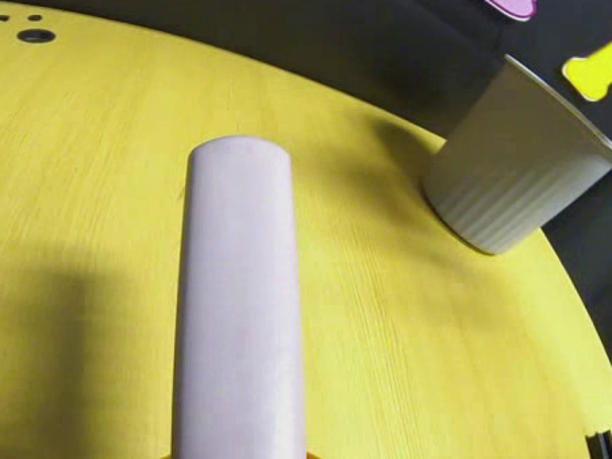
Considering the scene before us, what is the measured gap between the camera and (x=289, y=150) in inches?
20.33

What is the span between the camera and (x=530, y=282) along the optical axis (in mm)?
622

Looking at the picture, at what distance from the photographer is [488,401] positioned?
1.252ft

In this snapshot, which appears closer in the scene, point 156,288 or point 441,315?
point 156,288

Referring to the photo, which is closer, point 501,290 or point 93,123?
point 93,123

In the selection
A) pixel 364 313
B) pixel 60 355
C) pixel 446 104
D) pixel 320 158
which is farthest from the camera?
pixel 446 104

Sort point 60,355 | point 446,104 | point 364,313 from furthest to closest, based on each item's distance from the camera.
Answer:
point 446,104, point 364,313, point 60,355

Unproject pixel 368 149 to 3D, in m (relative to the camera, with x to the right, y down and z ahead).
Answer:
(0.095, -0.136, 0.634)

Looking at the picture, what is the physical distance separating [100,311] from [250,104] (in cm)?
40.2

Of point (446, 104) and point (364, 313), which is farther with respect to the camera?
point (446, 104)

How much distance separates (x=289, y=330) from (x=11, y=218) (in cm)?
25.9

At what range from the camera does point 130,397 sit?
220 mm

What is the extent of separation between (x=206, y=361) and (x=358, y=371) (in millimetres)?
249

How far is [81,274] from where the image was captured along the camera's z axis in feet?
0.863

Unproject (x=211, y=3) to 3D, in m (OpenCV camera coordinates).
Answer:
(-0.125, -0.390, 0.557)

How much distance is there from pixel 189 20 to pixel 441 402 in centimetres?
66.0

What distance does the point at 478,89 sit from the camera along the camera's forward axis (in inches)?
28.54

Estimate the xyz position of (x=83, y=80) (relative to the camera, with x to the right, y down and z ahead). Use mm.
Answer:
(-248, -203, 424)

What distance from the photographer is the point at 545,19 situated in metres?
0.560

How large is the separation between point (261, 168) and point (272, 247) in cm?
3.3

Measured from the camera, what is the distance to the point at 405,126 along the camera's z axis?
805mm

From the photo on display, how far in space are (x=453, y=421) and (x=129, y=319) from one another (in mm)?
293

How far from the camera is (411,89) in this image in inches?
28.83
